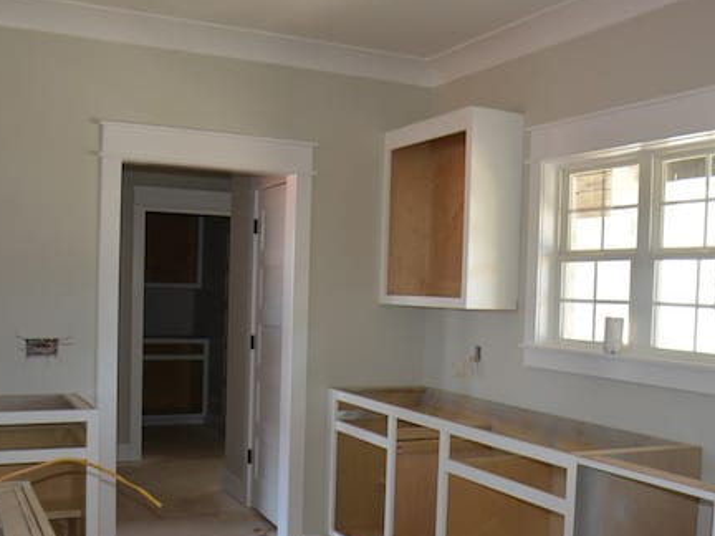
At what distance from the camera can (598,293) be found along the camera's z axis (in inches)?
150

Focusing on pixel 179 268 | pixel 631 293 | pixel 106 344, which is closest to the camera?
pixel 631 293

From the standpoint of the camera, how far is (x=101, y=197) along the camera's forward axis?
14.0ft

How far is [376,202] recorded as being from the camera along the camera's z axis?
4.95 m

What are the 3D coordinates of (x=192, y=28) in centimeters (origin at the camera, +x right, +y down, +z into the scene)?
(-85, -124, 443)

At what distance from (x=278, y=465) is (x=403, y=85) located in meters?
2.37

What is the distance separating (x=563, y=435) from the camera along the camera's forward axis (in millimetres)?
3786

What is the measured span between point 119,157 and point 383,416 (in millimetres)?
1873

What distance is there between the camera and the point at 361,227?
16.1 ft

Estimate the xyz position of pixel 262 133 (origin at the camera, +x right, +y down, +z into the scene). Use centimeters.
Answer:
(-52, -74, 464)

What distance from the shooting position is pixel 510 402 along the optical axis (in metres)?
4.23

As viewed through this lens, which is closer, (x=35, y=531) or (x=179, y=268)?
(x=35, y=531)

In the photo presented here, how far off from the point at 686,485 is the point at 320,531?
9.03ft

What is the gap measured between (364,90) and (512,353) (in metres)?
1.78

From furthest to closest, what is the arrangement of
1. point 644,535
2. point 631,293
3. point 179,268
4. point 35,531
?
point 179,268 → point 631,293 → point 644,535 → point 35,531

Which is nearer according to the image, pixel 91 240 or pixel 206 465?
pixel 91 240

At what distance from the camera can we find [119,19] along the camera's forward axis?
14.0ft

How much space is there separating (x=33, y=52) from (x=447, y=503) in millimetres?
2923

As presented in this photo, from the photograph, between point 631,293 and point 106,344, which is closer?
point 631,293

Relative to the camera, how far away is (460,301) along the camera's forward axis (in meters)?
4.11

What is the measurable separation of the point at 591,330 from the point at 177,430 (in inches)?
212

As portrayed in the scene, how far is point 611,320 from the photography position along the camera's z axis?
3577 millimetres

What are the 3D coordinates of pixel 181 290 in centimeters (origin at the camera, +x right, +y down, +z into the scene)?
(-190, 24, 911)
